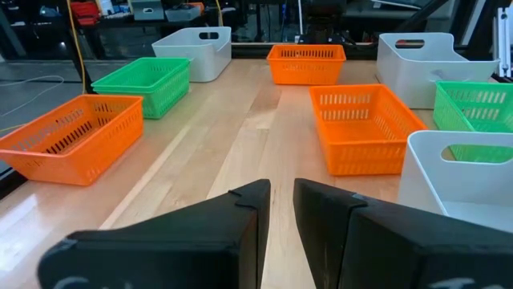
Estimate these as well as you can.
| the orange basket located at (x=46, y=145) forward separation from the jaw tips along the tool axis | 23.9 cm. |
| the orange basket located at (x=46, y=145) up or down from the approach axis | Down. |
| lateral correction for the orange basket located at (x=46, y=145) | Left. |
